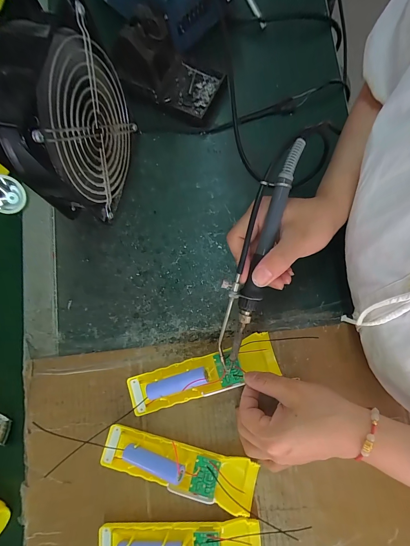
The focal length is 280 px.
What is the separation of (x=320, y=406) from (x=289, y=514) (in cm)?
14.2

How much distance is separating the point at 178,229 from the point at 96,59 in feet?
0.526

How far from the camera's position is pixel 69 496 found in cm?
26.5

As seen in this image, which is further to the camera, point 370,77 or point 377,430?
point 370,77

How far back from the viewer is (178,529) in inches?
9.11

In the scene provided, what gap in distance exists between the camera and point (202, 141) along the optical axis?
390 mm

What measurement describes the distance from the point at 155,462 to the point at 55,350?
16.9 centimetres

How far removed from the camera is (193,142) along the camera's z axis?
15.39 inches

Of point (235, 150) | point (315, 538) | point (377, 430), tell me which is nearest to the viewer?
point (377, 430)

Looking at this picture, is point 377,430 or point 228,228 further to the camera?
point 228,228

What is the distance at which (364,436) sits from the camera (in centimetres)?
18.3

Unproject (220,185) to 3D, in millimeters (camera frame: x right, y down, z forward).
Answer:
(22, -103, 375)

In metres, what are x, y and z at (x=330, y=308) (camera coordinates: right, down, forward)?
(0.149, 0.045, 0.312)

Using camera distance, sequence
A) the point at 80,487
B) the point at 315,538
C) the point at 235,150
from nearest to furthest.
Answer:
the point at 315,538 → the point at 80,487 → the point at 235,150

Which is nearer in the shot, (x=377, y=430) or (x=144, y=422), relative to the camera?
(x=377, y=430)

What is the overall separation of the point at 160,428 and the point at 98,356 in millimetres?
106

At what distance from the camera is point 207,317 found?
1.066 ft

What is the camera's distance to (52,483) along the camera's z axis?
0.270 meters

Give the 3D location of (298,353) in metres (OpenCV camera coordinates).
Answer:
(0.107, 0.093, 0.293)

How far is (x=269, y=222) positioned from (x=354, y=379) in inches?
7.74

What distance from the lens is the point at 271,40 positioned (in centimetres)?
42.1

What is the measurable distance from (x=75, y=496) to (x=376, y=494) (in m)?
0.313

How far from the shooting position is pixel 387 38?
26.5cm
